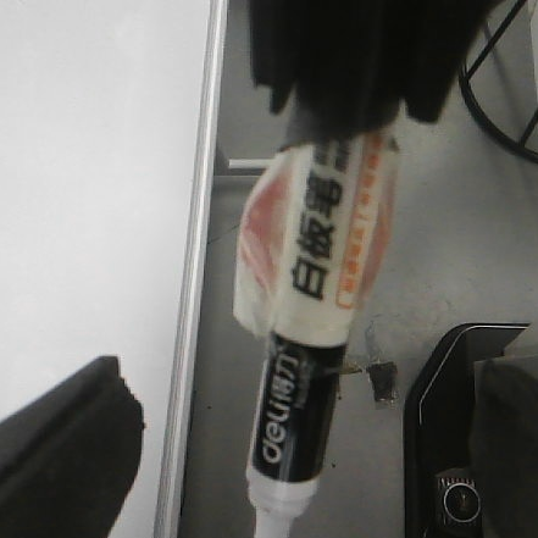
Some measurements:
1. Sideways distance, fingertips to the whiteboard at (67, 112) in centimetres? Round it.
13 cm to the left.
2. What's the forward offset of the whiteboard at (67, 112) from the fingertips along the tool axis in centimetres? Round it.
24 cm.
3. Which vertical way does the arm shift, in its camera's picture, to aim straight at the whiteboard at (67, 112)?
Up.
